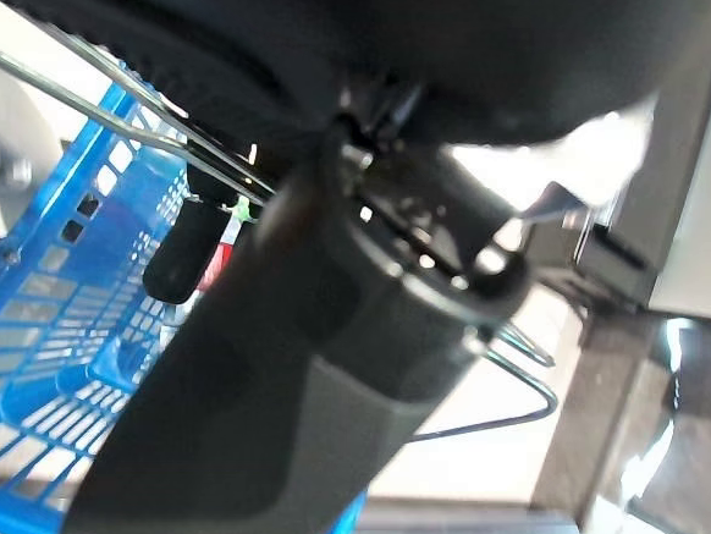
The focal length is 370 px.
The image puts the spot at (521, 396) at a depth of 89.4 cm.
Of the spot at (651, 146) and the spot at (77, 78), the one sitting further away is the spot at (651, 146).
The actual distance between the spot at (77, 78) and the spot at (430, 447) is close to 84.8 cm.
Seen from the camera, the spot at (430, 447) lies at a depth of 77.0 cm.
Between the spot at (547, 243) and the spot at (7, 142), the one closer to the camera is the spot at (7, 142).
The spot at (670, 98) lies at roughly 71.3 cm from the camera.
